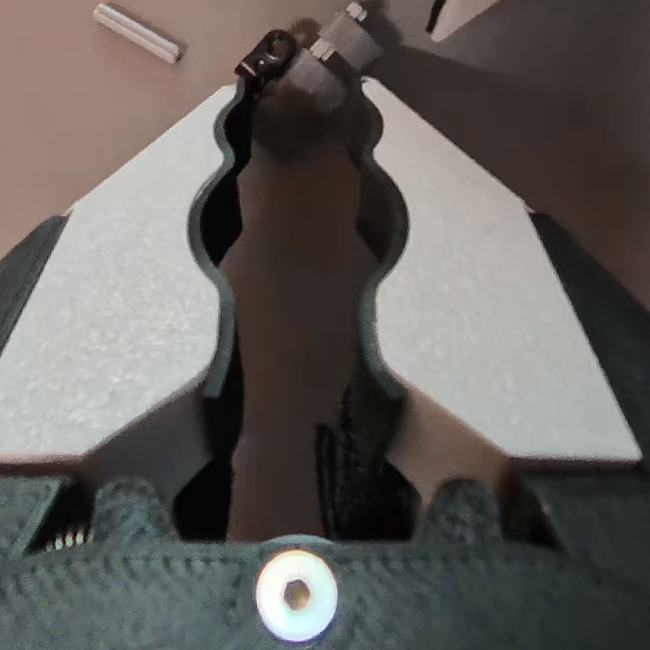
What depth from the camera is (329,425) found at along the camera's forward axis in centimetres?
16.5

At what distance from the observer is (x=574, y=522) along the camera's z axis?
0.065m

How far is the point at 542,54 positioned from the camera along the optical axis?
0.157 meters

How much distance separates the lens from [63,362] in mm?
75

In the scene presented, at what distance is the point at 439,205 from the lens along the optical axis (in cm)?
9.4

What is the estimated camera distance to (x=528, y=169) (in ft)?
0.531
